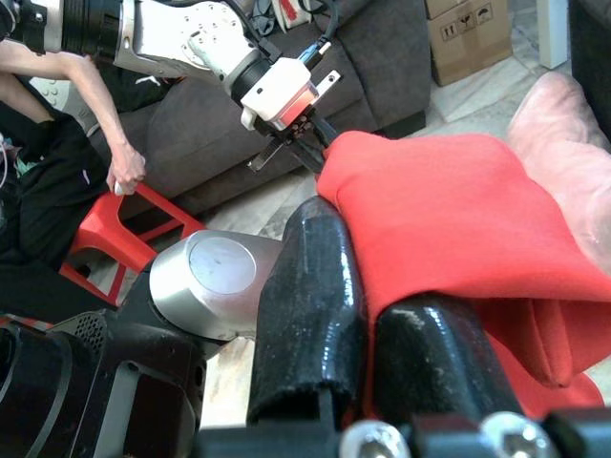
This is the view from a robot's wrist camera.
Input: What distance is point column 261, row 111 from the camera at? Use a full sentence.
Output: In camera coordinates, point column 261, row 111 has a depth of 12.3 in.
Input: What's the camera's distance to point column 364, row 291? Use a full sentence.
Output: The image puts point column 364, row 291 at a depth of 2.4 in.
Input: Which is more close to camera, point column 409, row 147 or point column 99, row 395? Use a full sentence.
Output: Between point column 99, row 395 and point column 409, row 147, the nearer to the camera turns out to be point column 409, row 147.
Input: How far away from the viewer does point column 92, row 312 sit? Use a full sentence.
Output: Point column 92, row 312 appears at a camera distance of 9.6 in.
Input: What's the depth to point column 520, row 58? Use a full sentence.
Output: The depth of point column 520, row 58 is 38.3 in.
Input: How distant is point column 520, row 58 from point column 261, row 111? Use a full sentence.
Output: The Euclidean distance from point column 261, row 111 to point column 520, row 58 measures 36.9 in.
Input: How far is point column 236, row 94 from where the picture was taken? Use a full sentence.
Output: The z-distance from the camera to point column 236, row 94 is 12.8 in.
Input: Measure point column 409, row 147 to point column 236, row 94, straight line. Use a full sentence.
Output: Between point column 409, row 147 and point column 236, row 94, the distance is 10.6 in.
